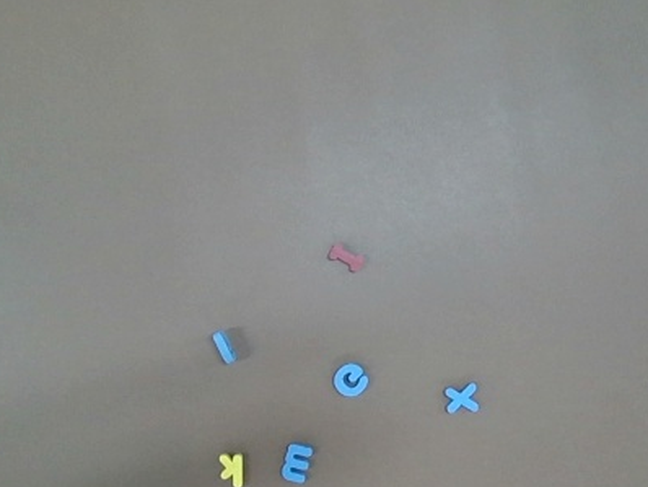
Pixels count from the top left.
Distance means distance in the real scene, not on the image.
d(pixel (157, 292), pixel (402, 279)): 0.24 meters
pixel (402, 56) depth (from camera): 0.62 meters
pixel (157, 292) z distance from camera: 0.62 meters
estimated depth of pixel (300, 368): 0.62 meters
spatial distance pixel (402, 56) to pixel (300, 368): 0.32 meters
